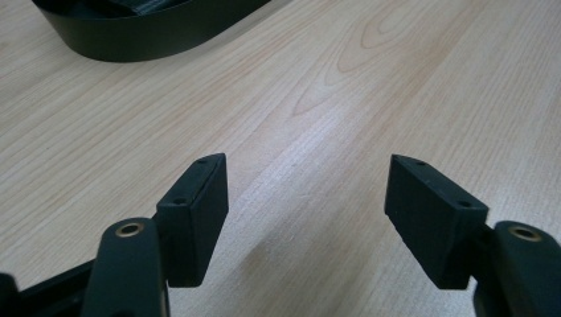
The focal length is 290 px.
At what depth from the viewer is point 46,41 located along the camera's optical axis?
0.707ft

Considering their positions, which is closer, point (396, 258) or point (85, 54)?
point (396, 258)

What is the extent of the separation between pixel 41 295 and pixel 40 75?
196 mm

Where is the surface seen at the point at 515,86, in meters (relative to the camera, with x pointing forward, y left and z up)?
(0.164, -0.137, 0.042)

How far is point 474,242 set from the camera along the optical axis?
66mm

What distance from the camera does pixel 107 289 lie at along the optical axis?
5.0cm

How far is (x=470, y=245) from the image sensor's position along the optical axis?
0.066 m

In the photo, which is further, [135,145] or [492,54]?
[492,54]

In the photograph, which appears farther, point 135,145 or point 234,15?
point 234,15

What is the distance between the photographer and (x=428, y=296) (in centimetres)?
10.6

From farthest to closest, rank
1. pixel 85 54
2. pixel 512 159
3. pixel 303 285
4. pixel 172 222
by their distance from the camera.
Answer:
1. pixel 85 54
2. pixel 512 159
3. pixel 303 285
4. pixel 172 222

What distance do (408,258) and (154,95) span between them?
0.163 meters

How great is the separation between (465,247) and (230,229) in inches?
3.45

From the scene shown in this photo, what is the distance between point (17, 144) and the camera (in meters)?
0.158

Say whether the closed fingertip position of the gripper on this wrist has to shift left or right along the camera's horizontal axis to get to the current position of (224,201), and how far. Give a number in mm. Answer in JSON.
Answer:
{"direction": "left", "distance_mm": 29}

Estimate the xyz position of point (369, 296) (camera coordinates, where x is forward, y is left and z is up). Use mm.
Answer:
(107, -34, -52)

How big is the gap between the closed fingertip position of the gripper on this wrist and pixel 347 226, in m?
0.031

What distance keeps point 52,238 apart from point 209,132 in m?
0.086

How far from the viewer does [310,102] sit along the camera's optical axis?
166 mm

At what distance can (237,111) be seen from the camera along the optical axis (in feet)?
0.540

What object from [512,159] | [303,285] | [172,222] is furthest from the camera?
[512,159]

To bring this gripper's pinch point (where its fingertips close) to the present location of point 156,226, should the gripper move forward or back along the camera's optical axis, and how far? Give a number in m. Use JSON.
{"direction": "back", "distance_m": 0.045}

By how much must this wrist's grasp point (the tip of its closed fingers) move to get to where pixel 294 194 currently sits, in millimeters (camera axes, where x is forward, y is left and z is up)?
(20, 4, -10)

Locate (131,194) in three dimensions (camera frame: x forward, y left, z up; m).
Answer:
(0.137, 0.071, -0.018)

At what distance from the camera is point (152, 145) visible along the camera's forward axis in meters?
0.154

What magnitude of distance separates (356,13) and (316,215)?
0.167 m
